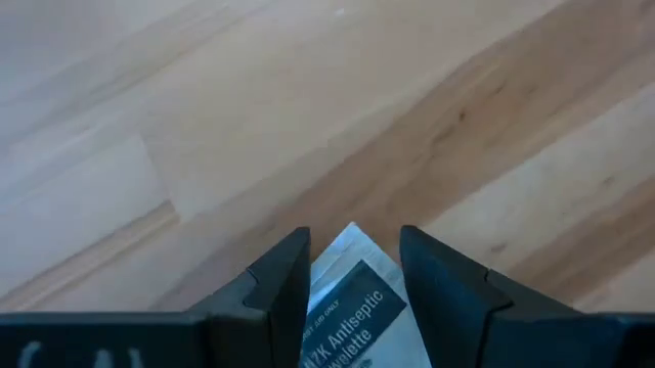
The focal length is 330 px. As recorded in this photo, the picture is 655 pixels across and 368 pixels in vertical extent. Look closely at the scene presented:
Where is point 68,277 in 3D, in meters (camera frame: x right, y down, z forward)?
(-0.089, 0.031, 0.112)

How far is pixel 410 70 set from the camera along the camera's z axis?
0.393ft

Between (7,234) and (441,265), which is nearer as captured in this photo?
(441,265)

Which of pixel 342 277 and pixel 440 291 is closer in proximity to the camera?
pixel 440 291

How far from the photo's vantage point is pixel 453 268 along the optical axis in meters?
0.076

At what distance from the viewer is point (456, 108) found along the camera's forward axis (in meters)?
0.115

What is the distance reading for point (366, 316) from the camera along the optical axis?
0.101 meters

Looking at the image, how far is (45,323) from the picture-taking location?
0.110 feet

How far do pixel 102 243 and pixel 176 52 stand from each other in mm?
76

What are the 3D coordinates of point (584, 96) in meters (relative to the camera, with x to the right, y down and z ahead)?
(0.088, -0.031, 0.113)

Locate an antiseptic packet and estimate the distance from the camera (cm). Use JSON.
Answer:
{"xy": [348, 301], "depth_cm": 10.3}

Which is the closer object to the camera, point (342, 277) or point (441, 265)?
point (441, 265)

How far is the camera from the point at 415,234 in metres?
0.099

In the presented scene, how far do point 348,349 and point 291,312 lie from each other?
36 millimetres

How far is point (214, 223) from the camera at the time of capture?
11.2 cm

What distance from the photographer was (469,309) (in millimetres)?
65

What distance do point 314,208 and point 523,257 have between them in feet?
0.222

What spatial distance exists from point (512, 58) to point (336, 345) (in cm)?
11.5
